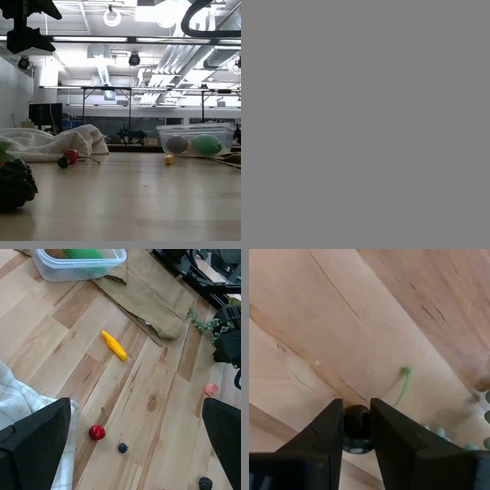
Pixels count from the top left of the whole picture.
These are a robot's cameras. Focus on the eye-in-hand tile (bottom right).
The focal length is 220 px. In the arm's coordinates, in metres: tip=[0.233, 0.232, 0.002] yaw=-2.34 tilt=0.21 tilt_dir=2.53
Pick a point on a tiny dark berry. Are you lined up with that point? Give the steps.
Tiny dark berry: pixel (354, 430)
Where the gripper would land: (356, 391)
Gap right in the picture ≈ -0.002 m
Gap up in the picture ≈ -0.011 m
Picture right, in the arm's axes = (cos(yaw), sin(yaw)) = (cos(-2.34), sin(-2.34)) = (-0.696, -0.718)
Picture up, in the arm's axes = (-sin(yaw), cos(yaw)) = (0.718, -0.696)
Move = gap right × picture right + gap up × picture up = -0.002 × (-0.696, -0.718) + (-0.011) × (0.718, -0.696) = (-0.007, 0.009) m
New position = tip + move = (0.233, 0.232) + (-0.007, 0.009) = (0.226, 0.241) m
Distance to move = √((-0.007)² + 0.009²) = 0.011 m
Lined up (within 0.02 m)? 0.011 < 0.02, so yes
